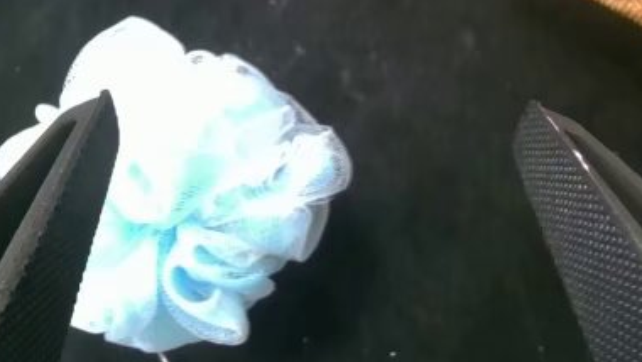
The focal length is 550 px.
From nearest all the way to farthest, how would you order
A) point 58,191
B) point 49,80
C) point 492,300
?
point 58,191 → point 492,300 → point 49,80

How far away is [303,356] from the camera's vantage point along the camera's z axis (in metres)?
0.260

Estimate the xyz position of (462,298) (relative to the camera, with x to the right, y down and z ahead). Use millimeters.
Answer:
(60, 50, 246)

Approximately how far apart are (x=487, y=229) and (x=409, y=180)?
4.1cm

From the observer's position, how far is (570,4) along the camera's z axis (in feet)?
0.867

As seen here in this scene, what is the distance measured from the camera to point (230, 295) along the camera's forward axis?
21.3 cm

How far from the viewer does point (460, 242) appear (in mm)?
252

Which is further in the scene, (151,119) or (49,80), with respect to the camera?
(49,80)

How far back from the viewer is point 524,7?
271 mm

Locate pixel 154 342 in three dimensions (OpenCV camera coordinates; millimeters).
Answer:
(-68, 66, 224)

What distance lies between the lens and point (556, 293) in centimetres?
23.5

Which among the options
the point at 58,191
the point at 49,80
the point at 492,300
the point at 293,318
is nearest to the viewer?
the point at 58,191

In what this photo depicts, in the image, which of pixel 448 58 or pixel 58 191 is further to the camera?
pixel 448 58

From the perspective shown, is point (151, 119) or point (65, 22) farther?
point (65, 22)

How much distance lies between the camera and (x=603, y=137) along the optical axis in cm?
24.5

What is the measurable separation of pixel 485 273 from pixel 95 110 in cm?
18.6

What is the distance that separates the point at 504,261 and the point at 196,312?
13.1cm

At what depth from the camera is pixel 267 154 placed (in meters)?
0.219

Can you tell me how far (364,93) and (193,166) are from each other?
4.55 inches

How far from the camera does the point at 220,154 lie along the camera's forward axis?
0.209m

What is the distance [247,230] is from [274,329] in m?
0.075

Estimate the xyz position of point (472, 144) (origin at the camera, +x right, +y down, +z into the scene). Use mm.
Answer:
(70, -17, 261)

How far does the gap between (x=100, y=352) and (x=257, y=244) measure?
141mm
